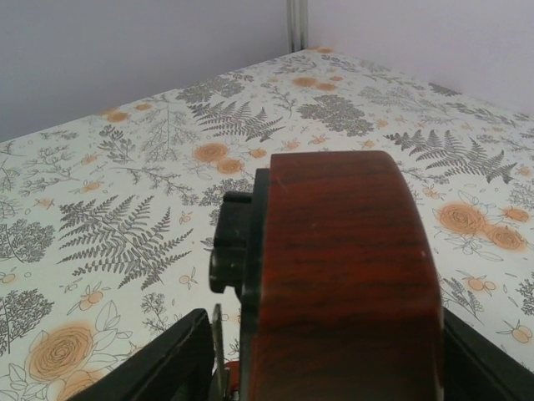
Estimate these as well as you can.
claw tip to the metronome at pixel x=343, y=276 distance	32mm
